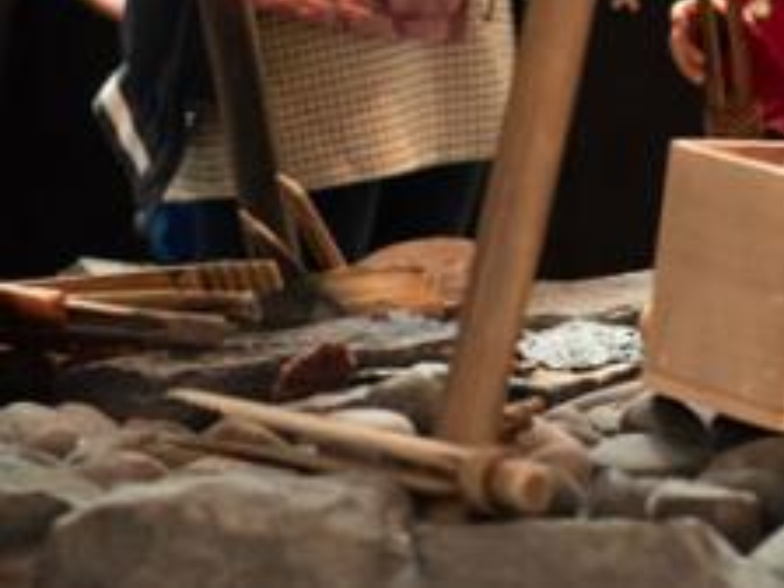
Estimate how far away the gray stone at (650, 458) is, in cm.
493.0
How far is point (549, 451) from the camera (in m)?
4.848
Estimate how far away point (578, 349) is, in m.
5.672
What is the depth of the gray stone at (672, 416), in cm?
510.2
